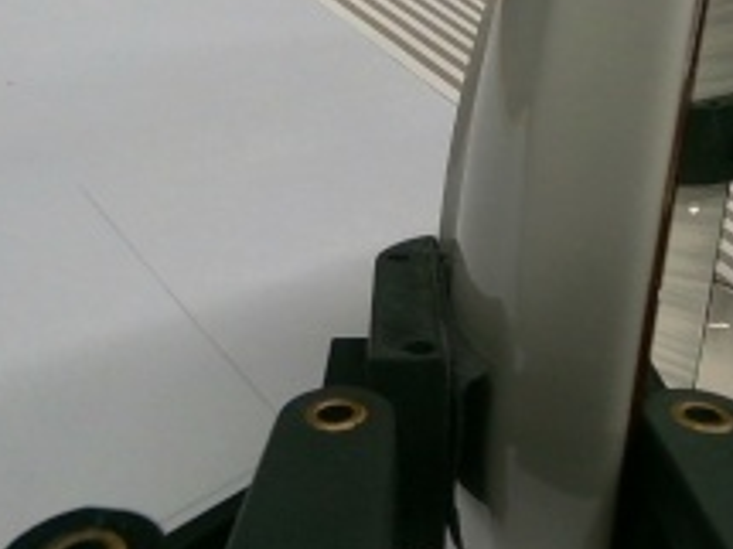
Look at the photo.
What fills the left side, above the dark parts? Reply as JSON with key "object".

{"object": "plain white surface"}

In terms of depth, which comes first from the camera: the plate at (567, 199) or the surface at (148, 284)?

Pretty sure it's the plate at (567, 199).

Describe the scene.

A dark gripper with brass-ringed holes holds a glossy, pale, curved object upright. Behind it is a plain white surface with thin lines across it. Striped areas show at the top and on the right.

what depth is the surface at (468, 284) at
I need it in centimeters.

About 8.7 centimeters from the camera.

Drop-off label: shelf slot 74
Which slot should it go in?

Shelf slot 74

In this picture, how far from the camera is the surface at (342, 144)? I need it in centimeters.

36.2 centimeters, roughly.

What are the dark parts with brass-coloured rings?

Parts of the robot's gripper

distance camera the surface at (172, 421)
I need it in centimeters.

22.1 centimeters.

